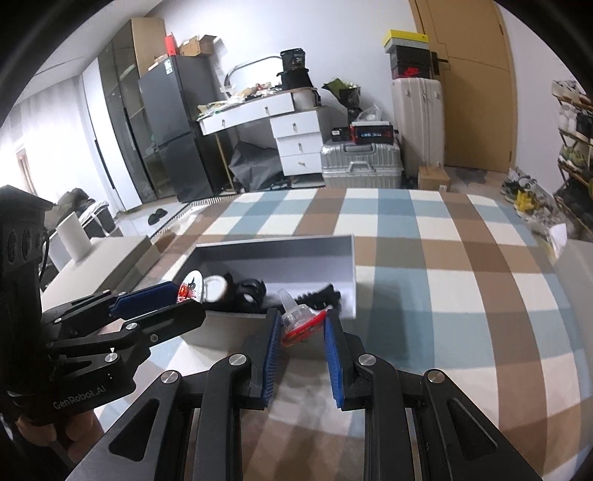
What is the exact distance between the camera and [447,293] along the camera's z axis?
0.682 ft

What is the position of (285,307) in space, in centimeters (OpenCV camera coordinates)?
(-1.1, 3.0, 13.3)

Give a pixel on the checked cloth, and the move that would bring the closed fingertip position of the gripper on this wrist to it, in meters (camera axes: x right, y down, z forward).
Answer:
(444, 296), offset (0.149, 0.005, 0.077)

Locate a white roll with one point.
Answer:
[74,232]

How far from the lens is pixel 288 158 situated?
1.548 meters

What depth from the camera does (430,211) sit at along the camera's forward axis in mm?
334

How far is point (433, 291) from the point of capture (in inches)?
8.47

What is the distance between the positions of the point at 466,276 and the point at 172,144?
2.181 m

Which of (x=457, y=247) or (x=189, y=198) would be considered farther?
(x=189, y=198)

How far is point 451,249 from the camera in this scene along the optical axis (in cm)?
25.7

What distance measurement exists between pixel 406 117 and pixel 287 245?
1354mm

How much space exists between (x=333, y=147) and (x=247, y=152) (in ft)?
3.146

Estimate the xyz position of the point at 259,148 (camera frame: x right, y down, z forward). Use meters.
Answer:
(-0.400, -0.997, 1.899)

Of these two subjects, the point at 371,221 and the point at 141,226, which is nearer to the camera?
the point at 371,221

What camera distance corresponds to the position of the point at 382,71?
4.019 ft

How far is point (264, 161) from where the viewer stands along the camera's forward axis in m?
1.717

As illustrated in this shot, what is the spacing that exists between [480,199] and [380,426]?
47.2 centimetres

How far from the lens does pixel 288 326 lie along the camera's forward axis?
0.390 ft

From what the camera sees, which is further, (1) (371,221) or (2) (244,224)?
(2) (244,224)
